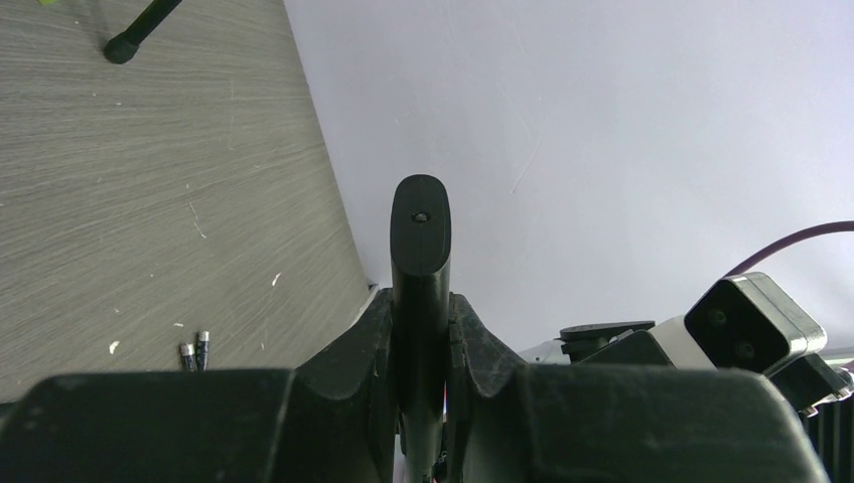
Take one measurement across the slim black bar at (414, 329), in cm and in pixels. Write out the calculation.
Physical size ≈ 1.3 cm
Endpoints: (393, 329), (447, 329)
Apparent size = 447 - 393 = 54 px
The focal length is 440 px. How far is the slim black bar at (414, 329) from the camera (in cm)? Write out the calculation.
Distance from the camera = focal length * physical size / apparent size = 440 * 1.3 / 54 = 10.6 cm
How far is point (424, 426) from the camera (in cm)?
12.7
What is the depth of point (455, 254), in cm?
83.6
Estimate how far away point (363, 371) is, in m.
0.076
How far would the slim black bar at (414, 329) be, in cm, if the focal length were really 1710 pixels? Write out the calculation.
Distance from the camera = focal length * physical size / apparent size = 1710 * 1.3 / 54 = 41.2 cm
